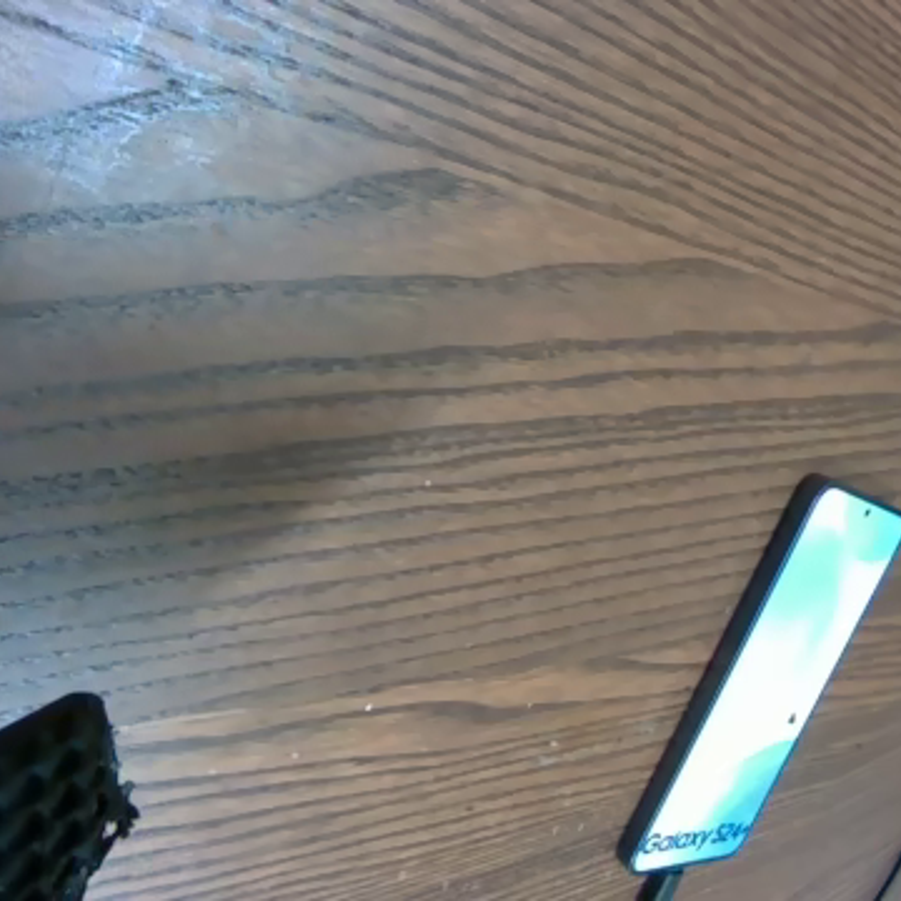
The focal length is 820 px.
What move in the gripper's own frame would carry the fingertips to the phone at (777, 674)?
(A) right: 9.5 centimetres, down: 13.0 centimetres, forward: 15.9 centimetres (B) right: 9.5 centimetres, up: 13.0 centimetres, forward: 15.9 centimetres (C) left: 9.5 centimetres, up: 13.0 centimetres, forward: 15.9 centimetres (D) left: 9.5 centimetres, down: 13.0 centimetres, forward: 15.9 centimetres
A
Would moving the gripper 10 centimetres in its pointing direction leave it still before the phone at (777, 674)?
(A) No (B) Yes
B
